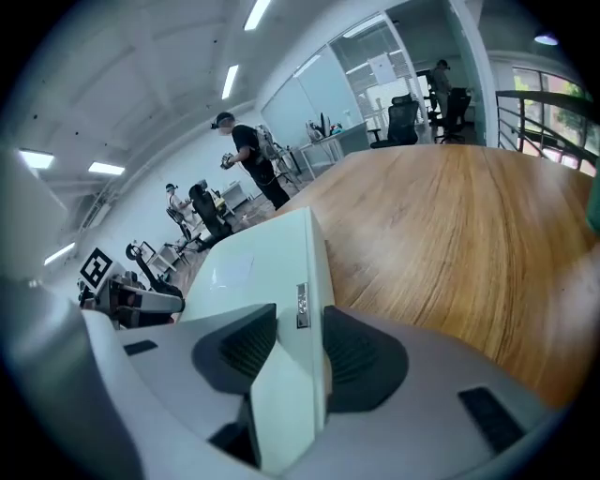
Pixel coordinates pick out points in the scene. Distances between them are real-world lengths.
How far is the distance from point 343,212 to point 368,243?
0.351 ft

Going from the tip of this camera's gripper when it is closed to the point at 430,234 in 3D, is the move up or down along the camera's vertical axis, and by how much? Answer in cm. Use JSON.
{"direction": "up", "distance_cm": 5.4}

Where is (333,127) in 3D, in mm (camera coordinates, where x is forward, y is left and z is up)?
(1951, -543, 1777)

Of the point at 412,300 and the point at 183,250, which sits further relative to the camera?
the point at 183,250

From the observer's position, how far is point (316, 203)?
376 millimetres

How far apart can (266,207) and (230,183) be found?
2.02 meters

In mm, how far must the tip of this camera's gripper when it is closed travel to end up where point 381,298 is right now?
104

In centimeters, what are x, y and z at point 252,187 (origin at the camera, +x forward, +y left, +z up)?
(433.7, 155.6, 156.8)

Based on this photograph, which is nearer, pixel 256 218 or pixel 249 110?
pixel 256 218

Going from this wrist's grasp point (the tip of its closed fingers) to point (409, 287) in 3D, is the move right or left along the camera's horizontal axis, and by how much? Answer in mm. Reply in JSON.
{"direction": "right", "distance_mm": 128}

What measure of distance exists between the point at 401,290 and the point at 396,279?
0.047ft

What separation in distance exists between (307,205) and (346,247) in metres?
0.21

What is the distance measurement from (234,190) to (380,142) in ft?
13.45

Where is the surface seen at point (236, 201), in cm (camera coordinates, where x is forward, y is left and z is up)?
(428.5, 207.0, 113.4)

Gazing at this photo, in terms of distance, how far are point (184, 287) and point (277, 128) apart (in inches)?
190.75

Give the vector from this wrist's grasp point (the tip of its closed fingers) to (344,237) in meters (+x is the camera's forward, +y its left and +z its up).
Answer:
(0.129, -0.083, 0.050)

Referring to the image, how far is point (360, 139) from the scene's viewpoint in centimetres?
232.6

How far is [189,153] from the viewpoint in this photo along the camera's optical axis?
3123mm

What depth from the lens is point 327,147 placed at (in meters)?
3.09

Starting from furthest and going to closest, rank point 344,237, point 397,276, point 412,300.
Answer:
point 344,237, point 397,276, point 412,300

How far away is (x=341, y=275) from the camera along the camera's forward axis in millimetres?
187

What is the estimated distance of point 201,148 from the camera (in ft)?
10.64

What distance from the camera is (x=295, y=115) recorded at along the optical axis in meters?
2.96

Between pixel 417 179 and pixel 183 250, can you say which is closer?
pixel 417 179

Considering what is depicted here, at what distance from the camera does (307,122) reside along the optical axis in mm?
1904

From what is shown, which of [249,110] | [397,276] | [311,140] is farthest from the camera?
[249,110]

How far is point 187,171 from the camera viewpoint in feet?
10.76
